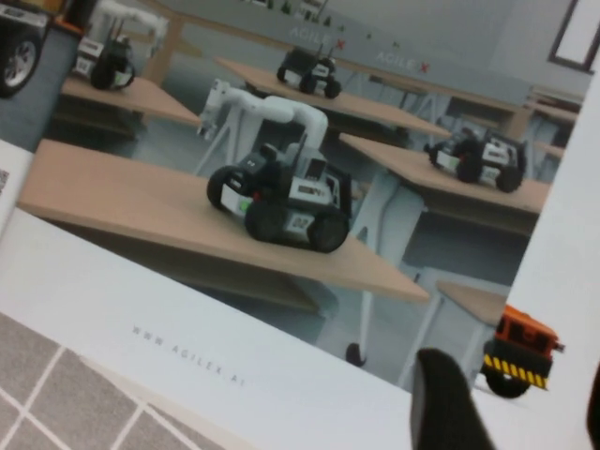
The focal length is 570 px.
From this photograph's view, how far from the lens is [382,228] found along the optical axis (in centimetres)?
22.2

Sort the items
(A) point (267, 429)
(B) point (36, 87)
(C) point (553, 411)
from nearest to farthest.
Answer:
(C) point (553, 411), (A) point (267, 429), (B) point (36, 87)

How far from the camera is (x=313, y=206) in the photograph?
0.752 feet

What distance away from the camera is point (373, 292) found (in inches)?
8.66

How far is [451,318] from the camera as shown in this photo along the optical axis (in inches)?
8.35

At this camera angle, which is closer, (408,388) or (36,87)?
(408,388)

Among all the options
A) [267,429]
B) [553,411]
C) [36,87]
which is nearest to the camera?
[553,411]

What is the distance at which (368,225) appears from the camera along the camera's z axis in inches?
8.80

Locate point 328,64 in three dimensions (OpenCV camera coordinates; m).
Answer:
(0.013, -0.072, 0.235)

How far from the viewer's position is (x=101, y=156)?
0.829 feet

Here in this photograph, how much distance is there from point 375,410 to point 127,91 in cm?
17.1

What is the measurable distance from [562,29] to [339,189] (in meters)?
0.103

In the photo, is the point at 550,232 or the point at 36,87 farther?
the point at 36,87

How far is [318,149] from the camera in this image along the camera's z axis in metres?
0.232

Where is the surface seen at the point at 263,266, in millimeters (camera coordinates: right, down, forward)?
(-14, 12, 231)

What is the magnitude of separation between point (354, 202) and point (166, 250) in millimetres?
82

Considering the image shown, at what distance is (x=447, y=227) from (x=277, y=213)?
67 mm

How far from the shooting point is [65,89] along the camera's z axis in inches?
10.30

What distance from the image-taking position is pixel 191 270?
0.780 feet

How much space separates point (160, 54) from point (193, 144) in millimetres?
44

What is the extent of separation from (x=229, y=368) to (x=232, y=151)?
9.0 cm

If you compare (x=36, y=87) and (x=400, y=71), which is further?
(x=36, y=87)

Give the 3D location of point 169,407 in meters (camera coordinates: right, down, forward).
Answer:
(-0.055, 0.072, 0.242)
